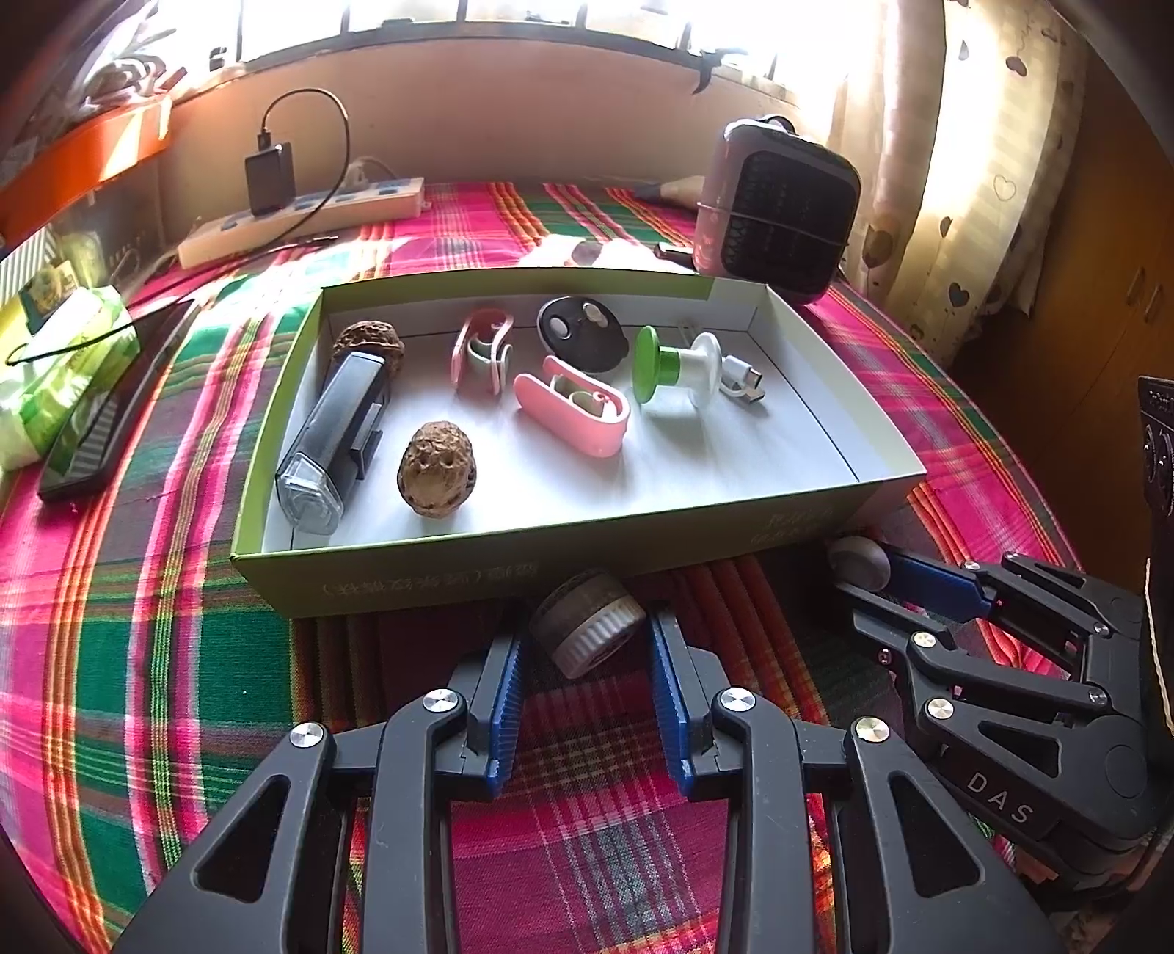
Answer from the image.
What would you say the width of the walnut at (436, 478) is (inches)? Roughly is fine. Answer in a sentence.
From the image, the width of the walnut at (436, 478) is estimated at 1 inch.
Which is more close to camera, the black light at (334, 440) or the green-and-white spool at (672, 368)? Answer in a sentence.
When the black light at (334, 440) and the green-and-white spool at (672, 368) are compared by distance to the camera, the closer is the black light.
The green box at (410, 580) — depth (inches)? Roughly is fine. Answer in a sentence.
The camera is separated from the green box at (410, 580) by 4 inches.
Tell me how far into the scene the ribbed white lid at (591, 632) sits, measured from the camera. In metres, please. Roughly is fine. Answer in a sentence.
The distance between the lens and the ribbed white lid at (591, 632) is 0.11 metres.
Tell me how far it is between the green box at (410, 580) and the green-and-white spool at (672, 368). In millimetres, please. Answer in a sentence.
The green-and-white spool at (672, 368) lies at a distance from the green box at (410, 580) of about 129 millimetres.
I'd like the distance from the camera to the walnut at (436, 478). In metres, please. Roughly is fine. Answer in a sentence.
The distance between the lens and the walnut at (436, 478) is 0.12 metres.
